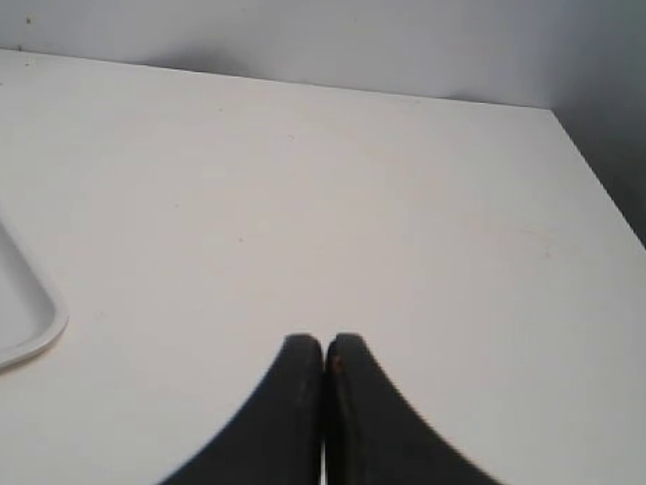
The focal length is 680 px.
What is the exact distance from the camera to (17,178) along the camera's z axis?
19.28 inches

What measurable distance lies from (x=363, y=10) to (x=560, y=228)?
11.54 inches

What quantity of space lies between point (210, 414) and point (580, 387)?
206mm

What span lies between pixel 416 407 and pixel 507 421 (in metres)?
0.048

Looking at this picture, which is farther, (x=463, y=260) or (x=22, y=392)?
(x=463, y=260)

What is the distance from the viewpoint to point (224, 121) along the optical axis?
0.611 meters

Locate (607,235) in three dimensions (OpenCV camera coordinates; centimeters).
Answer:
(21.8, -0.5, 53.0)

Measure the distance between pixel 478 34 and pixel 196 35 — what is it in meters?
0.281

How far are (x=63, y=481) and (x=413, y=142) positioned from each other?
42.8 centimetres

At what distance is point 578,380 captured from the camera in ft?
1.291

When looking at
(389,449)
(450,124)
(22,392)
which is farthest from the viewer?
(450,124)

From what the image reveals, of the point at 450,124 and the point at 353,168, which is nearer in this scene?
the point at 353,168

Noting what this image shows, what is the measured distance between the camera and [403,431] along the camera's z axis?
8.3cm

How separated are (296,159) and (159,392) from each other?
27.5 centimetres

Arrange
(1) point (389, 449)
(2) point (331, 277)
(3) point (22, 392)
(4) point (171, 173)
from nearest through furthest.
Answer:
(1) point (389, 449) → (3) point (22, 392) → (2) point (331, 277) → (4) point (171, 173)

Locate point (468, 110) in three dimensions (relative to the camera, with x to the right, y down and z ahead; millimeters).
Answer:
(150, -136, 704)

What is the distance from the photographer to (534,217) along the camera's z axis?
0.540m

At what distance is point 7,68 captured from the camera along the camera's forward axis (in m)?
0.648

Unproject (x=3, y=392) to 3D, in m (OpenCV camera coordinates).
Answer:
(-0.154, 0.072, 0.331)

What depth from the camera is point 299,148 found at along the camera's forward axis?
1.930 feet

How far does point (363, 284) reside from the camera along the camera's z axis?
43.9cm

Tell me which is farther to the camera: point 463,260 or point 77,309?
point 463,260

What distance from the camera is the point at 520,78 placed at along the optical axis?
706 millimetres
